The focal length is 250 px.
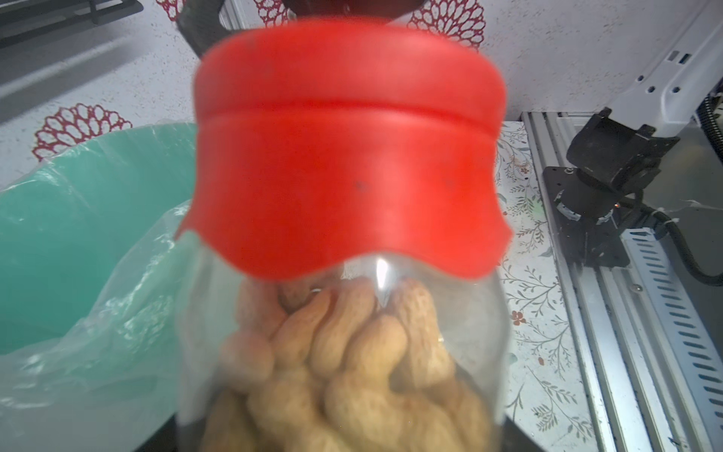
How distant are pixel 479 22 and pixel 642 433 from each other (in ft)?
2.12

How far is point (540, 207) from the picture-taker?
439 millimetres

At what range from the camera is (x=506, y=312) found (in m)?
0.33

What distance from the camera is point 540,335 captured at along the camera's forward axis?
315 millimetres

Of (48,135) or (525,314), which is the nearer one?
(525,314)

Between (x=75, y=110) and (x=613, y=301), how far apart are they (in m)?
0.85

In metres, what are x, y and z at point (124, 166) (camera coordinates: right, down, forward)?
(-0.230, -0.056, 0.265)

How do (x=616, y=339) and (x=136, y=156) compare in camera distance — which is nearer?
(x=136, y=156)

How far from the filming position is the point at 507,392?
0.28m

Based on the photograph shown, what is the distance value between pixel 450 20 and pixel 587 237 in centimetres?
46.1

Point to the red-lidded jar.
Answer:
[470, 313]

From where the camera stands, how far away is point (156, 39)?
0.53 meters

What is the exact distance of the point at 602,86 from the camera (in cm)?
55.1

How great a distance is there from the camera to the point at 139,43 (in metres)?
0.50

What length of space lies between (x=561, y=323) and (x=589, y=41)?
1.769 feet

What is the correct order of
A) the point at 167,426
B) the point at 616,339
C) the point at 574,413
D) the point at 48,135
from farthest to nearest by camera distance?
1. the point at 48,135
2. the point at 616,339
3. the point at 574,413
4. the point at 167,426

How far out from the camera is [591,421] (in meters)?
0.26

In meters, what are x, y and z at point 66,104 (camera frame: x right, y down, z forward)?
(-0.450, -0.181, 0.408)
